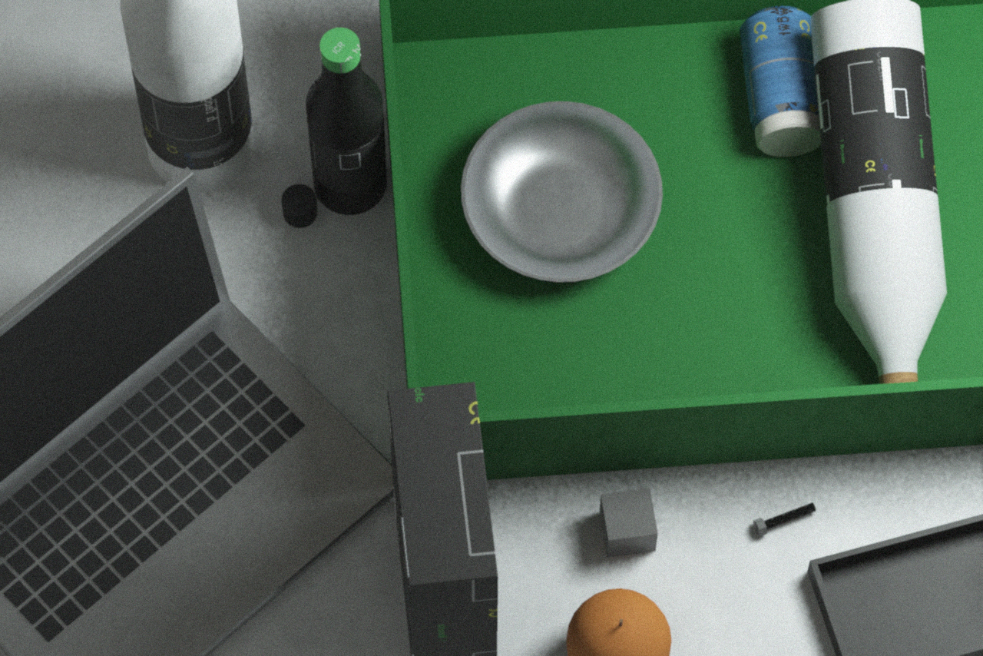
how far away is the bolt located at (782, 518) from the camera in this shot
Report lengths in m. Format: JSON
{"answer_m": 2.70}

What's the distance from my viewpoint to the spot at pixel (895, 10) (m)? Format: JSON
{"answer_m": 2.74}

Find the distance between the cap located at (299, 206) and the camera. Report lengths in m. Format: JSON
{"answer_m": 2.79}

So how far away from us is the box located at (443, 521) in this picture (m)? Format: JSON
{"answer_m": 2.47}

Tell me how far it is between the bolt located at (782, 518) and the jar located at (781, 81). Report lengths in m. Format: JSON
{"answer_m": 0.36}

